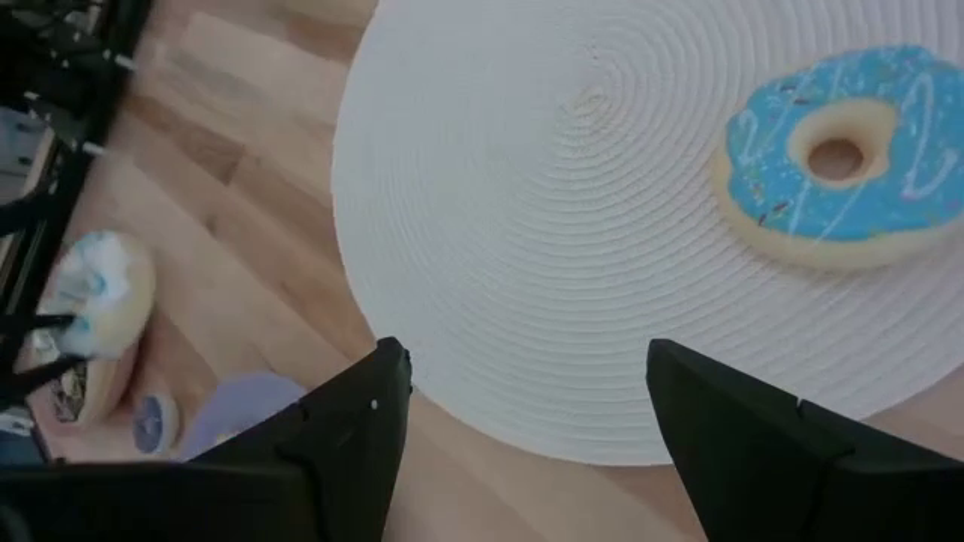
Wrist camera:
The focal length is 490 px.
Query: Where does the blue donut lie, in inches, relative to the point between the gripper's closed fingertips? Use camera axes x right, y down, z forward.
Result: (4.9, -1.6, 1.8)
